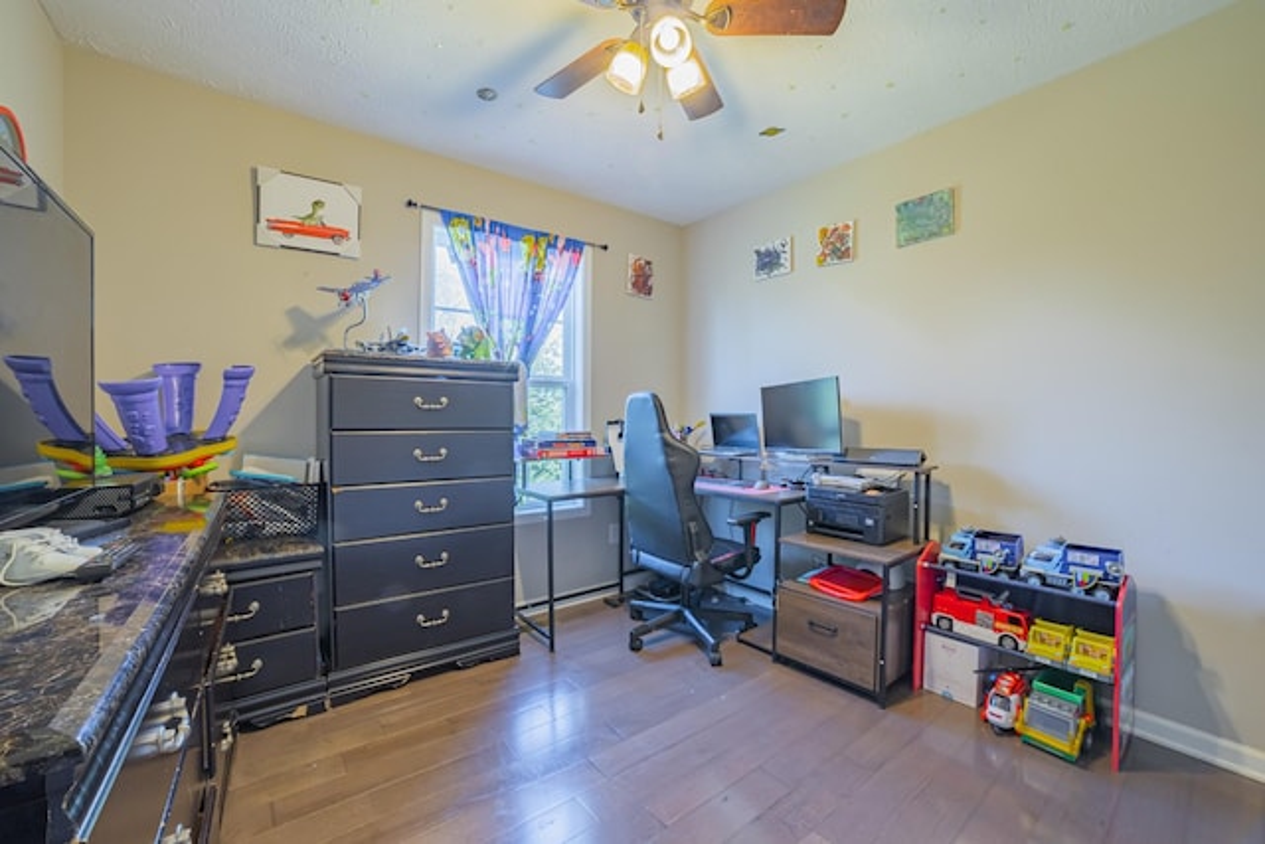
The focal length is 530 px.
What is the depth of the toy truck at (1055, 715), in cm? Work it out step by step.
Opposite edges: (1071, 673), (1048, 752)
Actual size ≈ 28.7 cm
Size in pixels = √((1071 - 1048)² + (752 - 673)²) = 82 px
Distance = focal length × actual size / size in pixels = 530 × 28.7 / 82 = 185.5 cm
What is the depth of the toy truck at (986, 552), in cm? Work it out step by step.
Opposite edges: (942, 545), (1023, 557)
Actual size ≈ 33.2 cm
Size in pixels = √((1023 - 942)² + (557 - 545)²) = 82 px
Distance = focal length × actual size / size in pixels = 530 × 33.2 / 82 = 214.6 cm
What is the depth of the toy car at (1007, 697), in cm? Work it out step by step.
Opposite edges: (1011, 670), (996, 732)
Actual size ≈ 23.7 cm
Size in pixels = √((1011 - 996)² + (732 - 670)²) = 64 px
Distance = focal length × actual size / size in pixels = 530 × 23.7 / 64 = 196.3 cm
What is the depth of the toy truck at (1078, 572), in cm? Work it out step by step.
Opposite edges: (1025, 557), (1124, 577)
Actual size ≈ 36.7 cm
Size in pixels = √((1124 - 1025)² + (577 - 557)²) = 101 px
Distance = focal length × actual size / size in pixels = 530 × 36.7 / 101 = 192.6 cm
